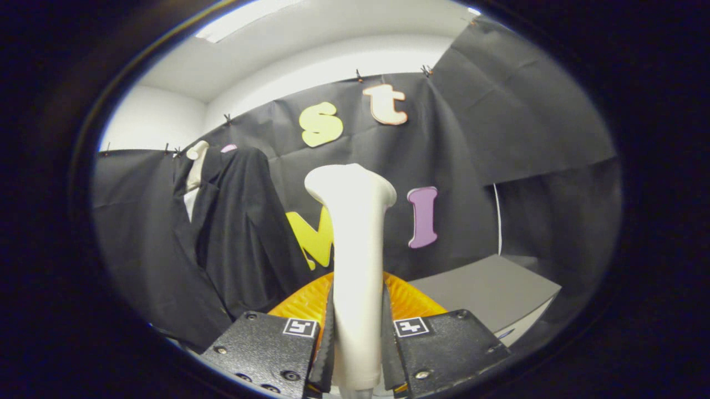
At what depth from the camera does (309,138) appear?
75.5cm

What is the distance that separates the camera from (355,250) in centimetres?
11.9

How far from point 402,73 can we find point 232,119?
106.2cm

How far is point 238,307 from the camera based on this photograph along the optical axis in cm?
26.6

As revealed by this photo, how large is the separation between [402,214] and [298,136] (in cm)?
62.9

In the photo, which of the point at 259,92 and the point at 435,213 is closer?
the point at 435,213

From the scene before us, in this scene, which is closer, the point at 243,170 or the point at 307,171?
the point at 243,170

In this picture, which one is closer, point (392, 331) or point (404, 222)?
point (392, 331)

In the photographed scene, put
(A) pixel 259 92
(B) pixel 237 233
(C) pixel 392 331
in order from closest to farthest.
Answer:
(C) pixel 392 331 < (B) pixel 237 233 < (A) pixel 259 92

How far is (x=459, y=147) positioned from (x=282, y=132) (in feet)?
2.761

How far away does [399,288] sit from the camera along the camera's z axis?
0.109m

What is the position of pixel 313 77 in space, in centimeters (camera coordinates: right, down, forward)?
(-27.0, -87.5, 78.4)

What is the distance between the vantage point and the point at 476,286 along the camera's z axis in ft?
1.120

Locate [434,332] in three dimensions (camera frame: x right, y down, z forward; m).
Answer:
(0.032, 0.062, 0.055)

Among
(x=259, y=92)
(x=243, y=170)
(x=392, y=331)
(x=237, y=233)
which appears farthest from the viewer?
(x=259, y=92)

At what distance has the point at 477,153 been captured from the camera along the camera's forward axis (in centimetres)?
63.9

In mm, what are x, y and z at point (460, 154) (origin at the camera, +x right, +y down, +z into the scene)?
(459, -272, 708)

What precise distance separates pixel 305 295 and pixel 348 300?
1.08 inches

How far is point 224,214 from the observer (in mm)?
294

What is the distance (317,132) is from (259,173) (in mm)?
528

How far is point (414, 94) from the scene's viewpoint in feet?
2.389

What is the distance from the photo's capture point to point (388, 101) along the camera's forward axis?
0.719m

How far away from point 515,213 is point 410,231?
0.495 metres
